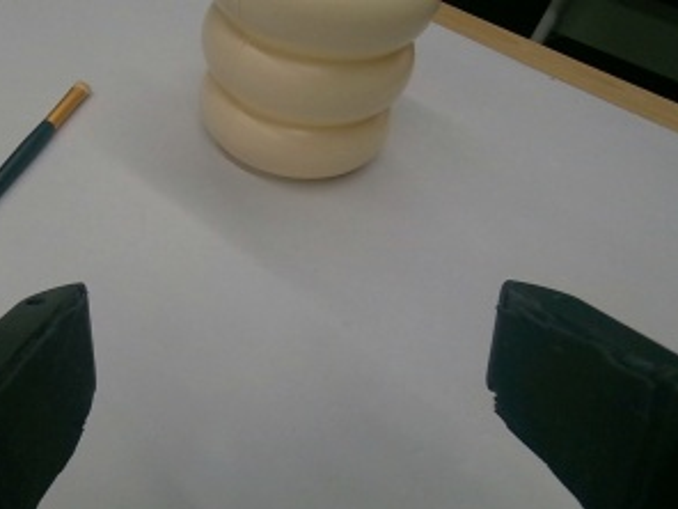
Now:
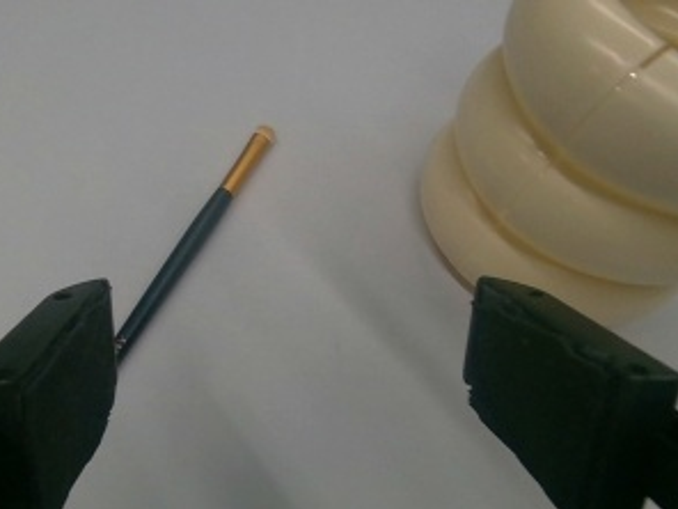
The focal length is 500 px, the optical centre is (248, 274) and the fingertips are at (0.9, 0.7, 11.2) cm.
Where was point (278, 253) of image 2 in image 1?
[95, 161]
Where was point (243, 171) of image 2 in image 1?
[64, 110]
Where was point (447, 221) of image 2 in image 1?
[214, 117]
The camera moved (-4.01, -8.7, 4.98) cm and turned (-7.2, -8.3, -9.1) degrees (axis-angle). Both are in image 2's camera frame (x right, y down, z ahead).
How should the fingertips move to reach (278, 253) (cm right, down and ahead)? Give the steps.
Same point in image 1: (95, 161)
Lens distortion: small
Corrected for the turn = (95, 161) rotated by (7.2, 8.3, 9.1) degrees = (191, 80)
Disparity in y = 80 - 253 = -173 px
Pixels from centre = 80 - 274 = -194 px
Depth = (focal length × move down - pixels from centre × move ahead) / disparity = (500 × (-8.7) - (-194) × 4.98) / (-173) = (-4350 - (-966.12)) / (-173) = -3383.88 / (-173) = 19.6 cm
Right of the camera = (x - centre x) × depth / focal length = (278 - 248) × 19.6 / 500 = 1.2 cm
Down from the camera = (y - centre y) × depth / focal length = (253 - 274) × 19.6 / 500 = -0.8 cm
From the fingertips = (right, down, depth) - fingertips = (1.2, -0.8, 19.6) - (0.9, 0.7, 11.2) = (0.3, -1.5, 8.4) cm
Between the fingers? no
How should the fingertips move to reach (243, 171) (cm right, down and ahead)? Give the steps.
Same point in image 1: (64, 110)
Lens distortion: small
Corrected for the turn = (64, 110) rotated by (7.2, 8.3, 9.1) degrees = (168, 23)
Disparity in y = 23 - 171 = -148 px
Pixels from centre = 23 - 274 = -251 px
Depth = (focal length × move down - pixels from centre × move ahead) / disparity = (500 × (-8.7) - (-251) × 4.98) / (-148) = (-4350 - (-1249.98)) / (-148) = -3100.02 / (-148) = 20.9 cm
Right of the camera = (x - centre x) × depth / focal length = (243 - 248) × 20.9 / 500 = -0.2 cm
Down from the camera = (y - centre y) × depth / focal length = (171 - 274) × 20.9 / 500 = -4.3 cm
From the fingertips = (right, down, depth) - fingertips = (-0.2, -4.3, 20.9) - (0.9, 0.7, 11.2) = (-1.1, -5.0, 9.7) cm
Between the fingers? no
